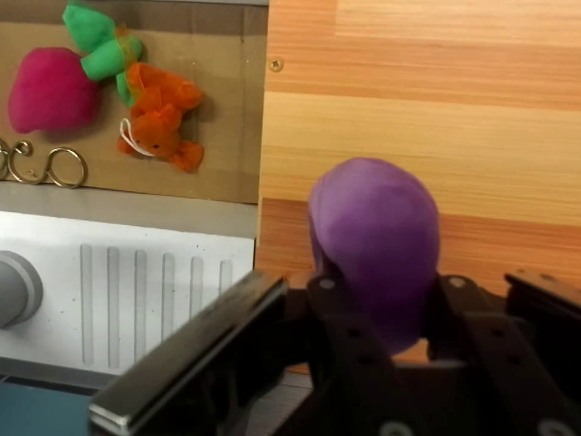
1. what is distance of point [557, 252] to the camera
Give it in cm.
24.9 cm
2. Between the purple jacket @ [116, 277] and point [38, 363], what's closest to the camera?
no purple jacket visible
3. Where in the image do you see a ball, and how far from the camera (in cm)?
[380, 230], 13.1 cm
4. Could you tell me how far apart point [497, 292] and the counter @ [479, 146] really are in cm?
8.6 cm
